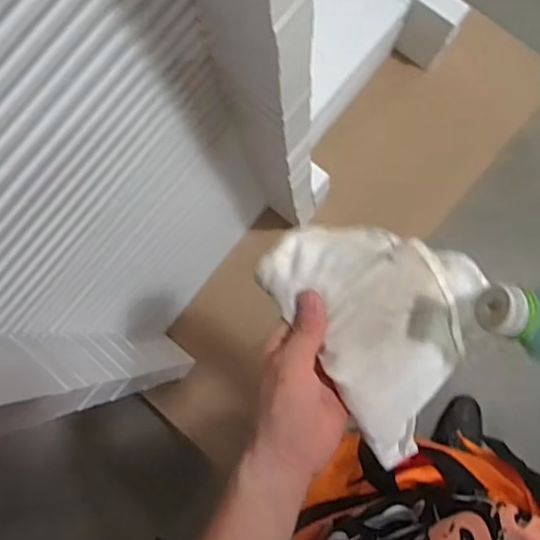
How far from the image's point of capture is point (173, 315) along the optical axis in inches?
48.05

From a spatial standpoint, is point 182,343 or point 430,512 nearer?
point 430,512

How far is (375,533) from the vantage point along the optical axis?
445 millimetres

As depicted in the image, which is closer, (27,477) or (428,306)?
(428,306)

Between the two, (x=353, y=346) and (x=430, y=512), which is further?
(x=430, y=512)

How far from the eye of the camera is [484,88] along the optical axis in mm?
1226

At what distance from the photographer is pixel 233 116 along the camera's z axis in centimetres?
75.1

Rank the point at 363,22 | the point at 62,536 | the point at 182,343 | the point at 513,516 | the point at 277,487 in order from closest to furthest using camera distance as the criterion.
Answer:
the point at 277,487 → the point at 513,516 → the point at 363,22 → the point at 182,343 → the point at 62,536

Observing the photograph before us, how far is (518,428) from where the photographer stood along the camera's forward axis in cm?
140.3

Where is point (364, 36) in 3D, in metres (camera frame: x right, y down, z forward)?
(0.182, -0.449, 1.137)

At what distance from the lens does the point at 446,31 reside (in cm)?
115.0

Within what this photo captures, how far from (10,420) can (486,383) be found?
119.1 centimetres

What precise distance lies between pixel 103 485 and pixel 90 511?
6.7 centimetres

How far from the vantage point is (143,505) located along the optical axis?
137.1 centimetres

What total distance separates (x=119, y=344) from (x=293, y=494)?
60.2cm

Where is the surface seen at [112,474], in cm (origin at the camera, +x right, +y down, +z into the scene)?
(-36.1, 46.8, 135.6)

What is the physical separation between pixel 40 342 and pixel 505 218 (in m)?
0.998

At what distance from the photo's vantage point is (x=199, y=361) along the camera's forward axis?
4.102 feet

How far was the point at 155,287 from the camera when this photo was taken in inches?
42.95

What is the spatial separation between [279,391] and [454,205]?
0.999 m

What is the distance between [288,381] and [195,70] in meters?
0.364

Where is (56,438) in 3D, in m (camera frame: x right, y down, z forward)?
(-0.494, 0.390, 1.368)

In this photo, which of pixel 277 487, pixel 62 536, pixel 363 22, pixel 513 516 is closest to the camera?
pixel 277 487
